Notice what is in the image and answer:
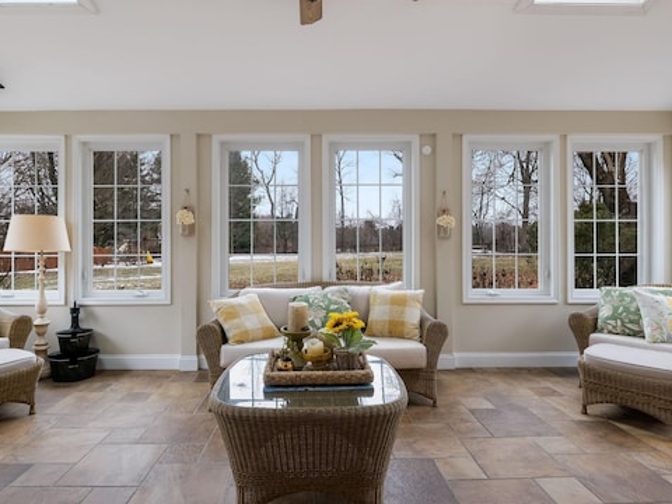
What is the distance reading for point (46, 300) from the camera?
4.03 metres

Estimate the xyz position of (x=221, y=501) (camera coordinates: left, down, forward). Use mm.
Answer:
(539, 1174, 2025)

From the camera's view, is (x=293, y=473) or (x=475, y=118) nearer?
(x=293, y=473)

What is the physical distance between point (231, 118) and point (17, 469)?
315cm

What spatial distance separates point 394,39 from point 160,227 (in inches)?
107

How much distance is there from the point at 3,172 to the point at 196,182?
1.94 metres

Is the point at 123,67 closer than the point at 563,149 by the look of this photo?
Yes

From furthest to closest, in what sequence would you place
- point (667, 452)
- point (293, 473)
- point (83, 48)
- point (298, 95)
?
point (298, 95)
point (83, 48)
point (667, 452)
point (293, 473)

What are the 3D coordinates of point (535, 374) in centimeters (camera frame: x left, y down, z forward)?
(-182, 112, 409)

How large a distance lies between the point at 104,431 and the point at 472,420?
7.97 ft

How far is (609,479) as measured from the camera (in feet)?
7.52

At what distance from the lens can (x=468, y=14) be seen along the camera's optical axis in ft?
10.2

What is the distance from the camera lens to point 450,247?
167 inches

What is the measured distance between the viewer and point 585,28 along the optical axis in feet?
10.8

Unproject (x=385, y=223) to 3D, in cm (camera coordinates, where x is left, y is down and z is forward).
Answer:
(-49, -29, 440)

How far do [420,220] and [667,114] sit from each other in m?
2.58

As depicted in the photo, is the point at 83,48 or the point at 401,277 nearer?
the point at 83,48

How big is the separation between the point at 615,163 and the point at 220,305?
4.08m

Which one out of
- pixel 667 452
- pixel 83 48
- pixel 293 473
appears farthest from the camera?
pixel 83 48

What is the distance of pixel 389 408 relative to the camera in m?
1.92

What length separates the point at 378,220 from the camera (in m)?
4.39

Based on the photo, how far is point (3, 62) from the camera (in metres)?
3.32

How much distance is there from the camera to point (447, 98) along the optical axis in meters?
4.06
